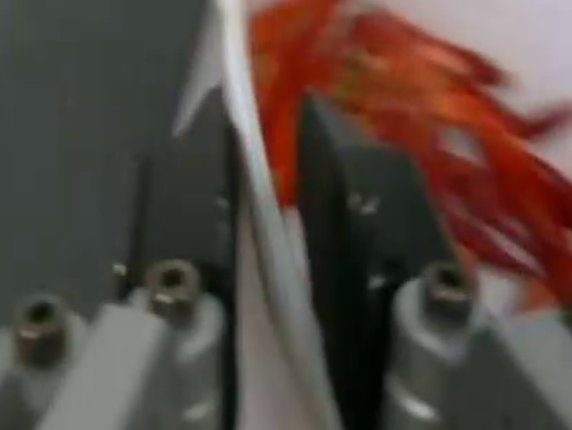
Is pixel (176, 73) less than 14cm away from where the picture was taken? No.
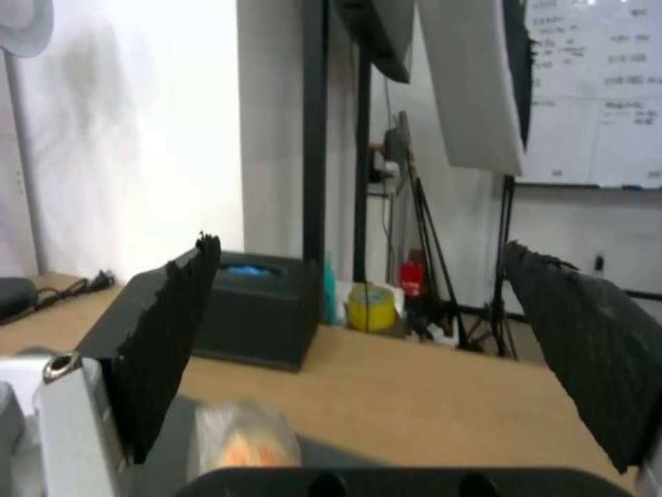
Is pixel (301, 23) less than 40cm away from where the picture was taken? No.
